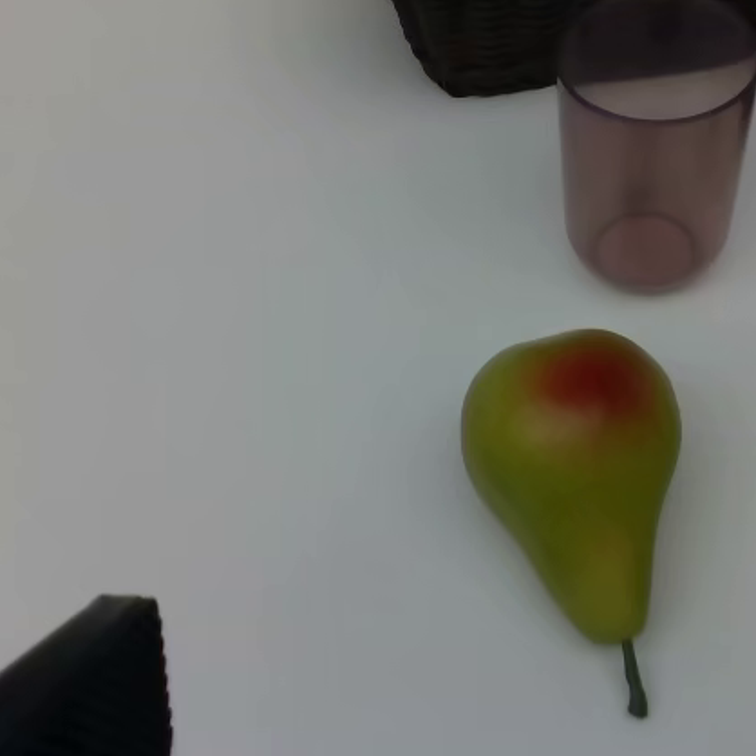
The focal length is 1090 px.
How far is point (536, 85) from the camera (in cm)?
50.3
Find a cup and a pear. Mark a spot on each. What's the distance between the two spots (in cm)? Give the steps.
Cup: pixel (661, 66), depth ≈ 39.1 cm
Pear: pixel (572, 427), depth ≈ 33.5 cm
Offset across the image ≈ 13.0 cm
Depth offset = 39.1 - 33.5 = 5.6 cm
Total distance = √(offset across the image² + depth offset²) = √(13.0² + 5.6²) = 14.2 cm
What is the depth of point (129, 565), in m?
0.38
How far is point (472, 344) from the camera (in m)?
0.43
